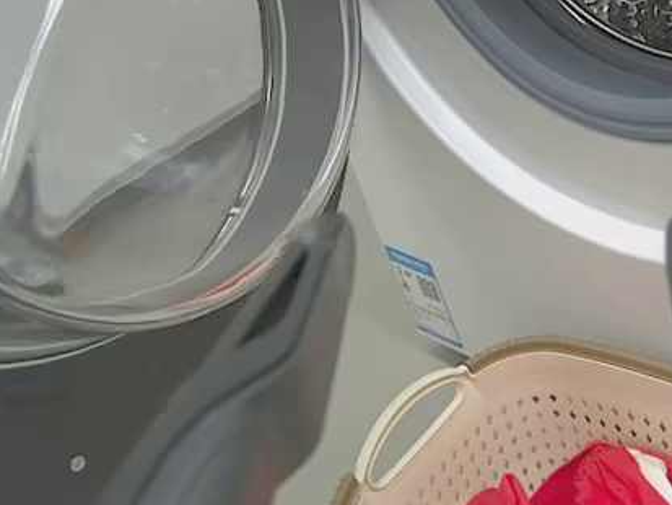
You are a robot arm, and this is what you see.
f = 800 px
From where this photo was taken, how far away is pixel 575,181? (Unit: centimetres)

Roughly 51.5 cm.

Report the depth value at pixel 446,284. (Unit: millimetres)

Its depth is about 725 mm.

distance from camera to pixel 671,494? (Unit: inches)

That's 20.5 in.

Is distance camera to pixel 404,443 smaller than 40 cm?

Nope

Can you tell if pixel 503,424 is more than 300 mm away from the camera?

Yep

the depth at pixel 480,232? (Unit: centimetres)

That's 62.7 cm.

